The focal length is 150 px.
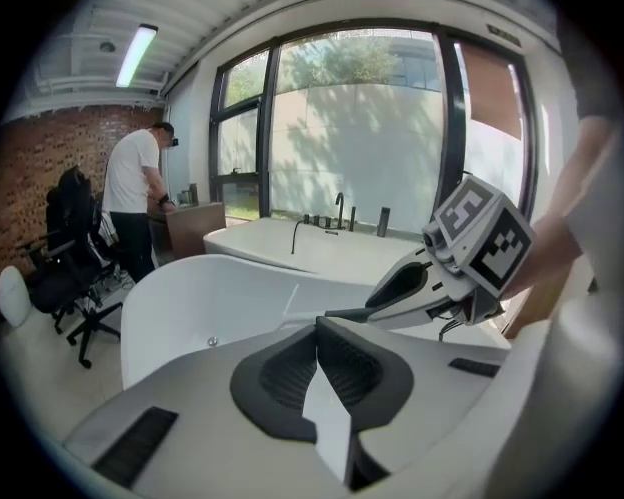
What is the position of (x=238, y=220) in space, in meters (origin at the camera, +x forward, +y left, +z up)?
(1.988, 1.040, 0.408)

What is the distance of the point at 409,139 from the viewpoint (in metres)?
0.93

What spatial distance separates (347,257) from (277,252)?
35.9cm

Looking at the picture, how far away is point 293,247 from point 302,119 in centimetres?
128.3

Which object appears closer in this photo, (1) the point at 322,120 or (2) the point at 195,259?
(2) the point at 195,259

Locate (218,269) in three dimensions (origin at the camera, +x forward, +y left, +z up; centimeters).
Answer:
(74.1, 50.7, -11.1)

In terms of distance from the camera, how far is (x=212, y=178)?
6.012ft

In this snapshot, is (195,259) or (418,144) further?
(418,144)

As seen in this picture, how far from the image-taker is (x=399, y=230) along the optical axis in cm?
121.4

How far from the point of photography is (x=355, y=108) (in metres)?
0.98

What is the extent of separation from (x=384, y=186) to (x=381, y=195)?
0.265ft

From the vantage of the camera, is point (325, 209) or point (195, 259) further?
point (325, 209)

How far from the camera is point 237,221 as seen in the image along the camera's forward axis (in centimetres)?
199.9

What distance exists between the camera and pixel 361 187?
3.998ft

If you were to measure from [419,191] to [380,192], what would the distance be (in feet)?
1.09

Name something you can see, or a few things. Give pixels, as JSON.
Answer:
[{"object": "handle", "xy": [343, 315]}, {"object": "person", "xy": [134, 197]}]

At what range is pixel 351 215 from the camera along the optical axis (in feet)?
3.98

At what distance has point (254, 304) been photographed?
680mm
